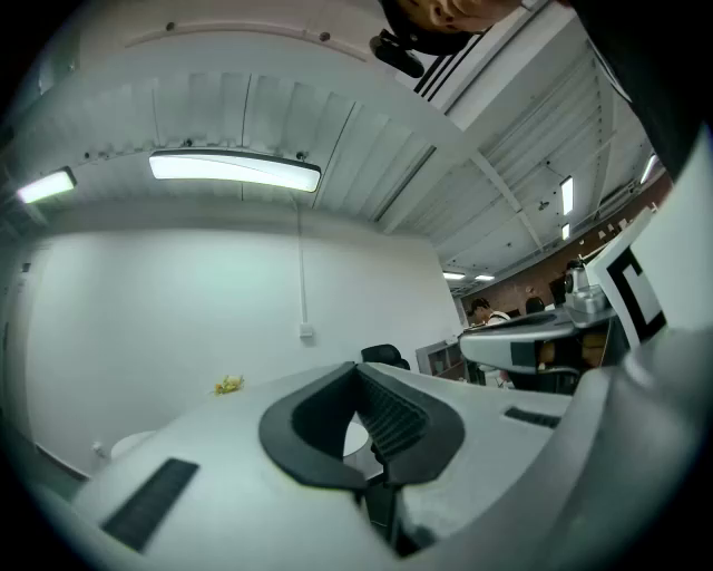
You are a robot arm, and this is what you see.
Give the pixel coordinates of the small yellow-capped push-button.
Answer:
I can't spot any small yellow-capped push-button.
